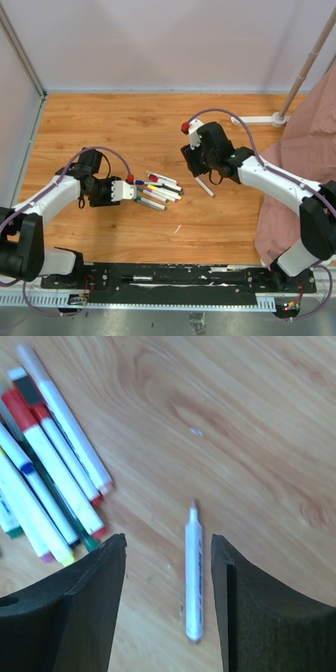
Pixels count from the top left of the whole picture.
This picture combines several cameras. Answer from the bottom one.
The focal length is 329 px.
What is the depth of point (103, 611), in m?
0.110
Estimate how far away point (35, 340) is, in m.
0.243
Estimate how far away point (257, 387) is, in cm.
24.7
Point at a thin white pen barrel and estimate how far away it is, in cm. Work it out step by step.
Position in the image: (193, 573)
Endpoints: (193, 501), (193, 641)
Size in pixels = 641 - 501 = 140 px
Real size ≈ 11.0 cm
Distance = focal length · real size / size in pixels = 329 · 11.0 / 140 = 25.9 cm
